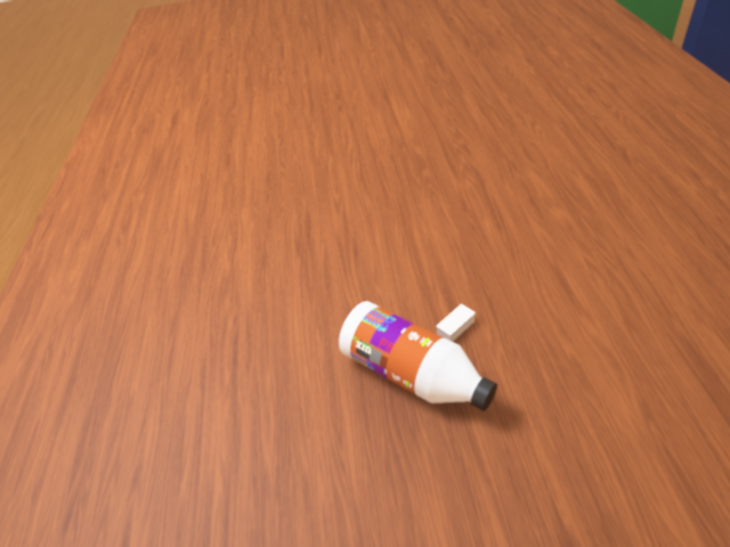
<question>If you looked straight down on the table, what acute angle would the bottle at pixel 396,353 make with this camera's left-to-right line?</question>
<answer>37°</answer>
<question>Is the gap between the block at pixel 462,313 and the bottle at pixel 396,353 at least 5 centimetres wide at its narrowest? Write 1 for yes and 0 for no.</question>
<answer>0</answer>
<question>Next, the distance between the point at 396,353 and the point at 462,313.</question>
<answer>12 centimetres</answer>
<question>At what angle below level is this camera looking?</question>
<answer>44°</answer>
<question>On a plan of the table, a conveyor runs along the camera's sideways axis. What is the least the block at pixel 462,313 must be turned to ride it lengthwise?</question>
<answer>44°</answer>
